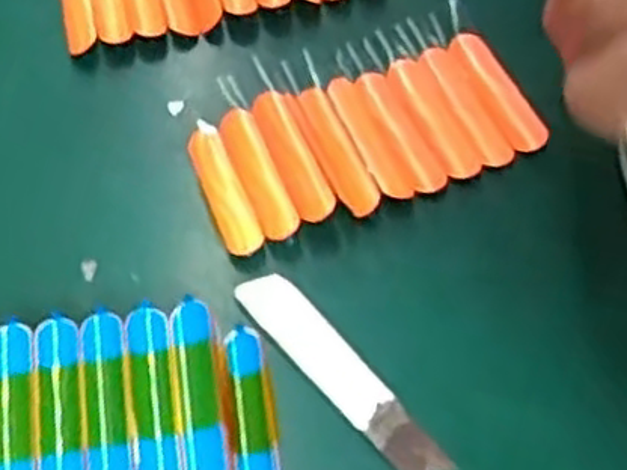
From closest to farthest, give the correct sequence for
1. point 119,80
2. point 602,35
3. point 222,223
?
point 602,35 → point 222,223 → point 119,80

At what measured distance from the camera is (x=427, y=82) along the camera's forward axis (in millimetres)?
436

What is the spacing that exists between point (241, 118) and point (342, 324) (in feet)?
0.315

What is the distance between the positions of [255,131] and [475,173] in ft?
0.297

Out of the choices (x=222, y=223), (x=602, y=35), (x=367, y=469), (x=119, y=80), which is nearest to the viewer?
(x=602, y=35)

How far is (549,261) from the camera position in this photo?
40.3cm

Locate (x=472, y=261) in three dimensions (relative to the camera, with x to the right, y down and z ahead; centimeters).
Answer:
(6.2, 1.0, 40.1)

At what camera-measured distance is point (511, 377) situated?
0.377m

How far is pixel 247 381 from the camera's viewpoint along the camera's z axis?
37.0 centimetres

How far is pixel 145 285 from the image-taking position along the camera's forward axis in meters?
0.392

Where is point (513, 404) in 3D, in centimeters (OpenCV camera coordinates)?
(7.2, 6.2, 37.2)

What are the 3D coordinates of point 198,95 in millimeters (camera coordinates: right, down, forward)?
(-49, -60, 432)

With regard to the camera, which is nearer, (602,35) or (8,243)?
(602,35)

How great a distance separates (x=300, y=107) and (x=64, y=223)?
0.108 meters

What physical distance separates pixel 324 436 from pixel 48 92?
0.647 feet

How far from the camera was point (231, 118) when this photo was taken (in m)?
0.416

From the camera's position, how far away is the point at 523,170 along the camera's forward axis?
0.417 metres

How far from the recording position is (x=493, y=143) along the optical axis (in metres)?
0.420

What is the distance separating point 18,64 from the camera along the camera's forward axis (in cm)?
44.6

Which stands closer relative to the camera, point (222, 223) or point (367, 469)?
point (367, 469)

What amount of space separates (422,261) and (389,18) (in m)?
0.118

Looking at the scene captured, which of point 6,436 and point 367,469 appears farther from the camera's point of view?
point 367,469
